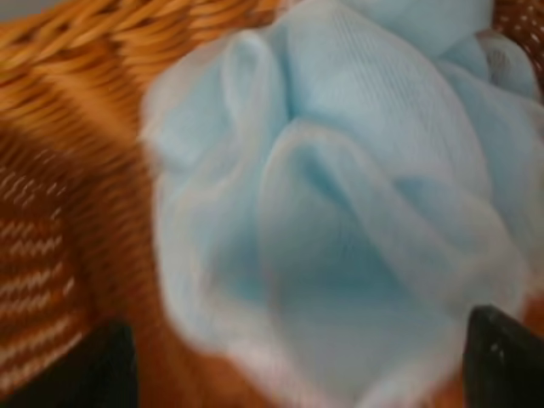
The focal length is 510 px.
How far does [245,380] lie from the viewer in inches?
9.45

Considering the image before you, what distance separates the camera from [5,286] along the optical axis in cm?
22.7

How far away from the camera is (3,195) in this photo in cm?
23.2

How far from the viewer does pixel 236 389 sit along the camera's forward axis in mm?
240

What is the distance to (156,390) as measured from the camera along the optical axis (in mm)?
239

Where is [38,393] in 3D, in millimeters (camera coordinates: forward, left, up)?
(88, 40, -31)

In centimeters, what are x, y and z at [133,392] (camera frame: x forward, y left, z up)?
(12.0, 3.3, -4.3)

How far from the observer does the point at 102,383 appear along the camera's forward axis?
102 millimetres

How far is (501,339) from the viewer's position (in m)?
0.104

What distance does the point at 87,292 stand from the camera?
24.4cm

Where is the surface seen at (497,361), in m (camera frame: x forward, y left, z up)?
(0.106, -0.045, -0.032)

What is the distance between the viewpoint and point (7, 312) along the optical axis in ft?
0.738
